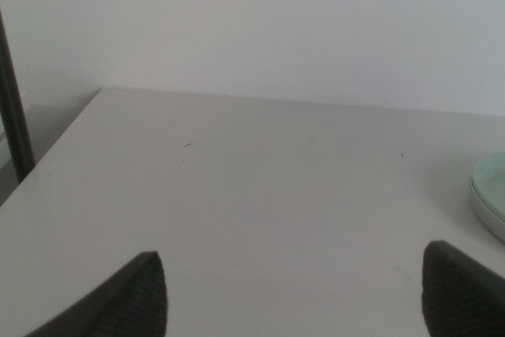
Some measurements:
Straight-line range from the fingertips to the dark upright post at x=7, y=94: 16.9 in.
